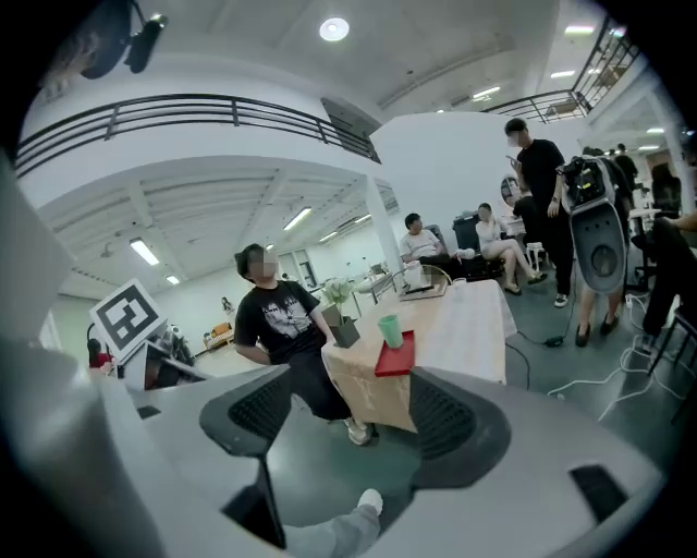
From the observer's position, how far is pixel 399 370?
0.356 meters

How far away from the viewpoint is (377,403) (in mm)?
477

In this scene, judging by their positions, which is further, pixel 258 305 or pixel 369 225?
pixel 369 225

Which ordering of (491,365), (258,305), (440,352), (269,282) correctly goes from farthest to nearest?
1. (269,282)
2. (258,305)
3. (440,352)
4. (491,365)

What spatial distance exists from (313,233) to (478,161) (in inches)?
182.32

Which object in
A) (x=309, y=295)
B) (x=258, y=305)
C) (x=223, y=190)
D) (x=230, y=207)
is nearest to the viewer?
(x=258, y=305)

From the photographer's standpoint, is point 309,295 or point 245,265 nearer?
point 245,265

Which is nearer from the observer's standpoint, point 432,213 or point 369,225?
point 432,213

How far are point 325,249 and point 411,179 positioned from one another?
3465 mm

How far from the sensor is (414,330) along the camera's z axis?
544 millimetres

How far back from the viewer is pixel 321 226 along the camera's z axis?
4904 mm

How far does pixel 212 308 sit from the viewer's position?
4271 mm

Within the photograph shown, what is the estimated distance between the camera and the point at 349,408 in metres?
0.649

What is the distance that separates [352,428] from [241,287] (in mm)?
5615

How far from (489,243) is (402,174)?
2268 mm

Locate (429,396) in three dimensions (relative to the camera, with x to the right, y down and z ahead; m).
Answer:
(0.038, 0.053, 0.064)

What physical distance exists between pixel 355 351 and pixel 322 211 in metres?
4.148

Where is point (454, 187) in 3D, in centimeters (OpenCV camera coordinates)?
(194.6, -177.5, 248.4)

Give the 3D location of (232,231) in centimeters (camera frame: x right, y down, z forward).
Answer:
(-255.9, -115.1, 308.1)

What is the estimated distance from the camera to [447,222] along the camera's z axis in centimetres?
273.0

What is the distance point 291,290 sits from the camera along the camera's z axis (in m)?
1.061

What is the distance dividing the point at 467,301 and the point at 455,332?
21.8 centimetres

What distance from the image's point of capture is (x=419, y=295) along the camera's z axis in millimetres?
787
